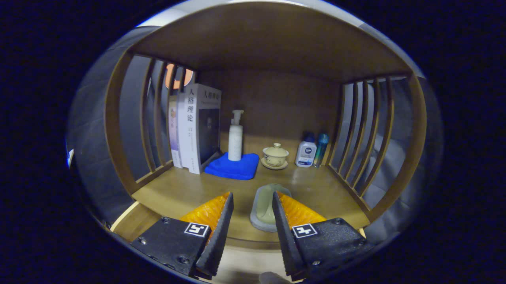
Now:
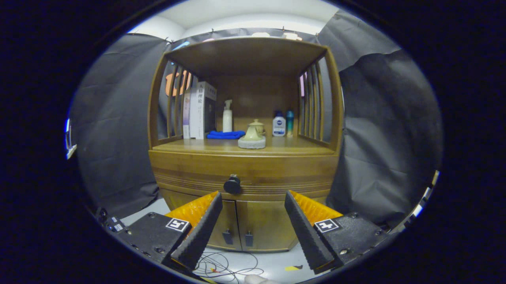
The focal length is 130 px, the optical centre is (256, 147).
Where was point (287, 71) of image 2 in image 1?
[330, 73]
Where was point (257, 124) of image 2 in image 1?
[278, 154]
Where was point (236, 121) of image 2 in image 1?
[249, 141]
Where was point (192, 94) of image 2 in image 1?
[179, 105]
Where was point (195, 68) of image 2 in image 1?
[187, 59]
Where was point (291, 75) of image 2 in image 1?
[333, 80]
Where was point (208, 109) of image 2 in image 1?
[205, 125]
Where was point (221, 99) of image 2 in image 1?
[228, 108]
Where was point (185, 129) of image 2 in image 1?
[174, 155]
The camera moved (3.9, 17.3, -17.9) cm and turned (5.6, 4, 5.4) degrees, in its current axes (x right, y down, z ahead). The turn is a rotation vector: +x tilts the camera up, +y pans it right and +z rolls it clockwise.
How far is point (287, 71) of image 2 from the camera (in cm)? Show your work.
In image 1: (330, 73)
Lens distortion: too large to triangulate
Depth ~ 51.4 cm
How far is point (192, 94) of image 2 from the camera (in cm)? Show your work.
In image 1: (179, 105)
Lens distortion: too large to triangulate
Depth ~ 45.3 cm
